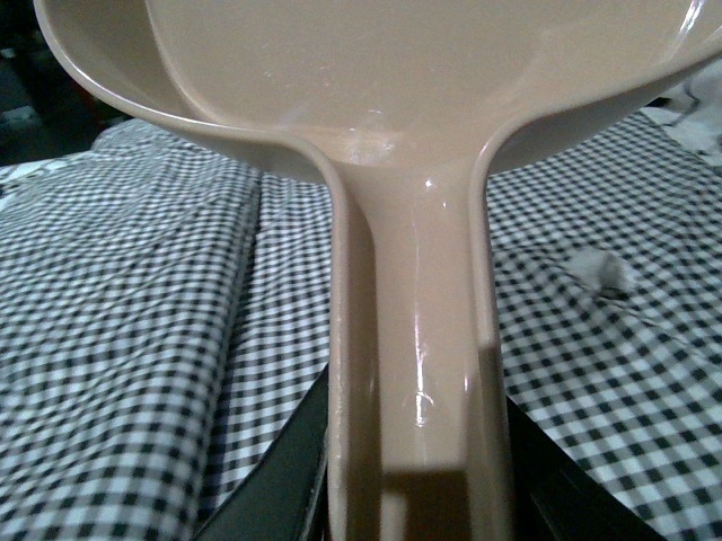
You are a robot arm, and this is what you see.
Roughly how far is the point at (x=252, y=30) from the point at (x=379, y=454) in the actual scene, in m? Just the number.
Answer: 0.164
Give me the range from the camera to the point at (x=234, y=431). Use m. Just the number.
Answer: 0.441
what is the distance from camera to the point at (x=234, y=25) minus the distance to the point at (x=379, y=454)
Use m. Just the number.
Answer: 0.096
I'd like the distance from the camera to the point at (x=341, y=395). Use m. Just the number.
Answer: 0.073
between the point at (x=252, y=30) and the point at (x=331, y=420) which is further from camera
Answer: point at (x=252, y=30)
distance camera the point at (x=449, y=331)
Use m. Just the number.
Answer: 0.085
